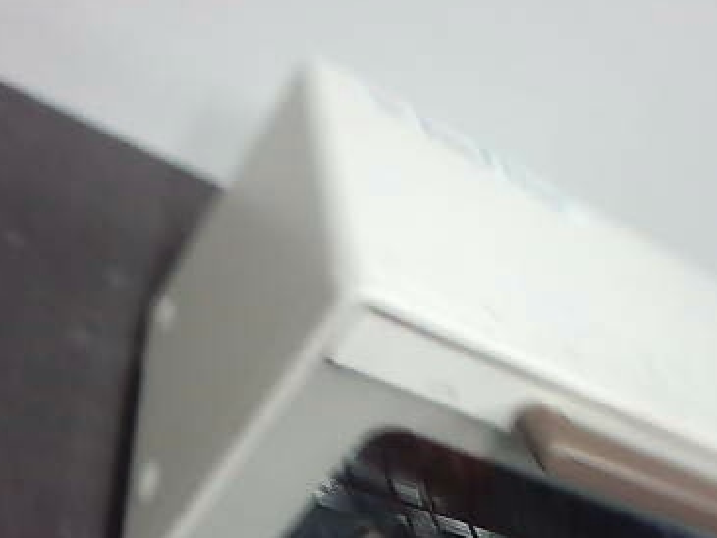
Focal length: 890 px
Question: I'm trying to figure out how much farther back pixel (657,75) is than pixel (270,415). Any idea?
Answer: 0.421 m.

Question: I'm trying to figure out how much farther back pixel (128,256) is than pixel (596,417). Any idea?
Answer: 0.281 m.

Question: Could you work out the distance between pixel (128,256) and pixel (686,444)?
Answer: 0.389 m.

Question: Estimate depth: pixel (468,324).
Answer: 0.291 m.

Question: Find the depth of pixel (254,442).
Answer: 0.308 m.

